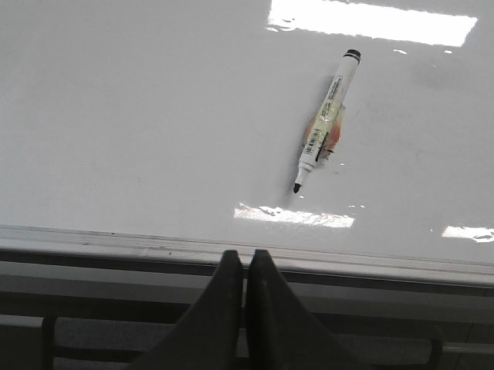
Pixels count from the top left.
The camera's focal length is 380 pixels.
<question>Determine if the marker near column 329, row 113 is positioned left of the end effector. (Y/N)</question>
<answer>N</answer>
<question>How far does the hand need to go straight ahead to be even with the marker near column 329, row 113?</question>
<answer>Roughly 22.0 cm ahead of the tips.</answer>
